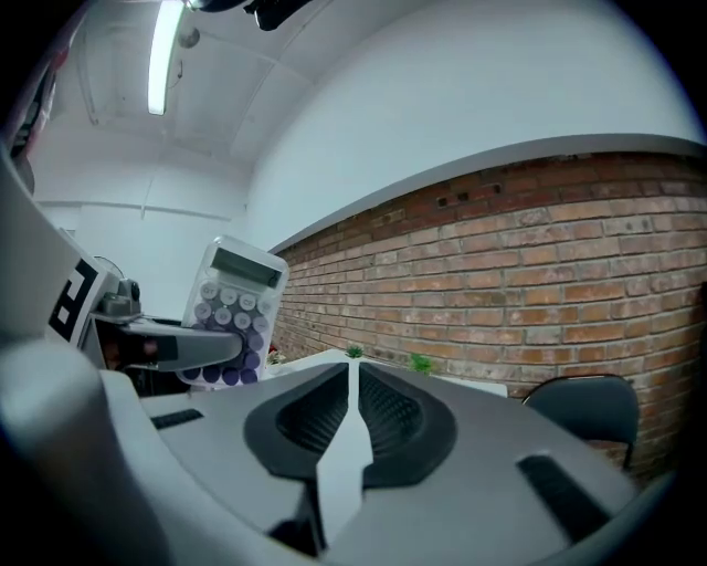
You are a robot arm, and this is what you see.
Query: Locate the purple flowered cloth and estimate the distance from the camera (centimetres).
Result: purple flowered cloth not visible
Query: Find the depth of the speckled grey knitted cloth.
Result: not in the image
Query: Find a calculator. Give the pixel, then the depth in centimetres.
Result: x=229, y=315, 13.4 cm
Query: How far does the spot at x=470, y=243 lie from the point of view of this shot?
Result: approx. 46.5 cm
